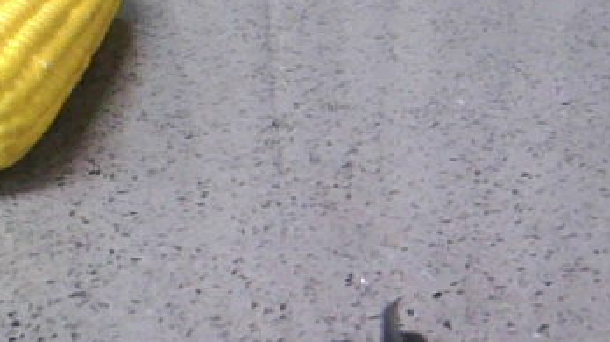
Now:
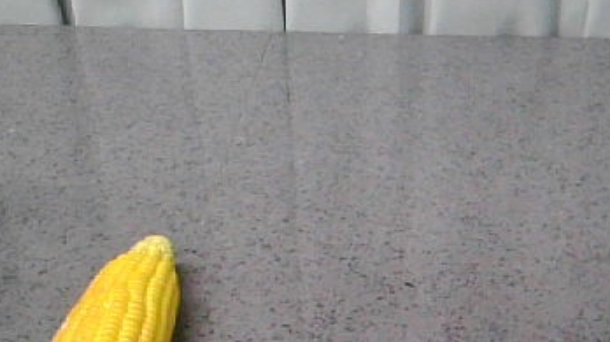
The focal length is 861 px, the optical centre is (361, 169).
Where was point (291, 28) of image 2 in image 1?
out of view
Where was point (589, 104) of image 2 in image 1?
out of view
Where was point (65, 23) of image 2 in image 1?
out of view
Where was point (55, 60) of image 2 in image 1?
out of view
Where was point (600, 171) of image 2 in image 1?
out of view
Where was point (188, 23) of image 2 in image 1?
out of view
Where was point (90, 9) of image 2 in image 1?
out of view
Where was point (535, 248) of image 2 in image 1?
out of view
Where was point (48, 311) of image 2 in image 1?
out of view
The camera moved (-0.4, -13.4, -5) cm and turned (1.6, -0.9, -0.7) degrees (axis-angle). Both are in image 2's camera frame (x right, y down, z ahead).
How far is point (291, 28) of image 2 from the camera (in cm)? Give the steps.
Same point in image 1: out of view, so can't triangulate
Depth by eye: about 77.7 cm
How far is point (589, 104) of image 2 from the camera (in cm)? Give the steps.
Same point in image 1: out of view, so can't triangulate
Depth by eye: about 65.3 cm
